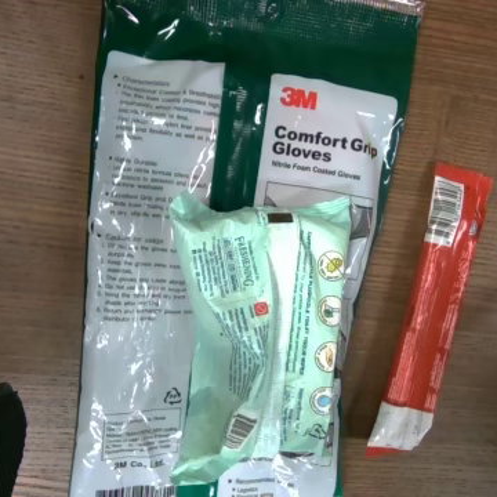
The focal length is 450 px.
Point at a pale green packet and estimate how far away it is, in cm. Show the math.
Pixel: (260, 254)
Endpoints: (260, 207), (260, 456)
Size in the image = 456 − 207 = 249 px
Physical size ≈ 10.8 cm
Distance = focal length × physical size / size in the image = 450 × 10.8 / 249 = 19.5 cm
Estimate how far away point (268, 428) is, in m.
0.188
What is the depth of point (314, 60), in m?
0.198
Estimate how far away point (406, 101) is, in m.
0.209
